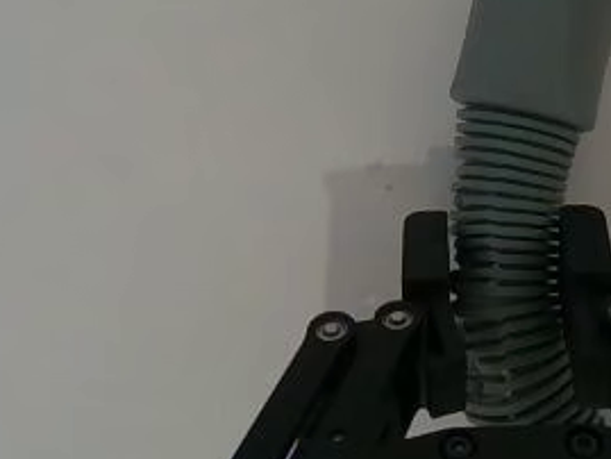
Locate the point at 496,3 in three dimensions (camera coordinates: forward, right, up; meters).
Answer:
(0.165, 0.036, 0.043)

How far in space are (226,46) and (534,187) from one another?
0.233ft

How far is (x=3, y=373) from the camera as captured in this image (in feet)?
0.64

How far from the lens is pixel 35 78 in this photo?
19.9 centimetres

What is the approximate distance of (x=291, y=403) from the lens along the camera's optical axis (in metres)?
0.14

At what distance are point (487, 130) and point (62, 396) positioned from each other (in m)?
0.10

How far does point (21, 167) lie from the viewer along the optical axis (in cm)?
19.8

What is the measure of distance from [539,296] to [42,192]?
0.343ft

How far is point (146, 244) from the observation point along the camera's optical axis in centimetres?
19.0

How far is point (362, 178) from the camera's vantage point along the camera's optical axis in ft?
0.59

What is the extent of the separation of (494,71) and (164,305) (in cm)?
8.1

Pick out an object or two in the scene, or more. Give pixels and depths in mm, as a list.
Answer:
- grey socket [550,1]: 161 mm

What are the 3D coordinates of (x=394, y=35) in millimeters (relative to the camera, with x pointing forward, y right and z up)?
(181, 18, 40)

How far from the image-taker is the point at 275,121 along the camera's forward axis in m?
0.19

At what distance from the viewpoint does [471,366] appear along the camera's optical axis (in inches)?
6.52
